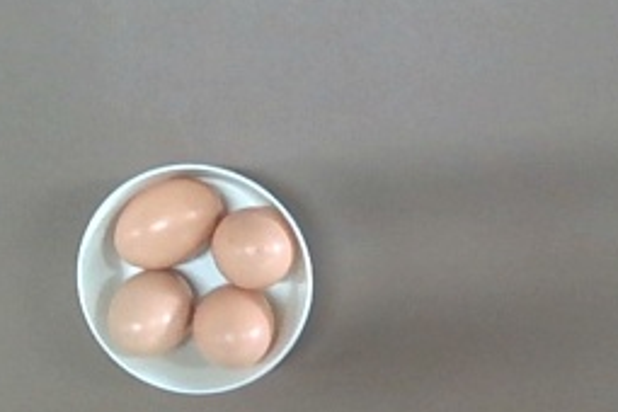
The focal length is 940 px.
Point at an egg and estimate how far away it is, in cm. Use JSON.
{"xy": [166, 224], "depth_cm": 47.2}
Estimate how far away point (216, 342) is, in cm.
47.3
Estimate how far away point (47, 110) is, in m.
0.51
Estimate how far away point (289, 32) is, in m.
0.49
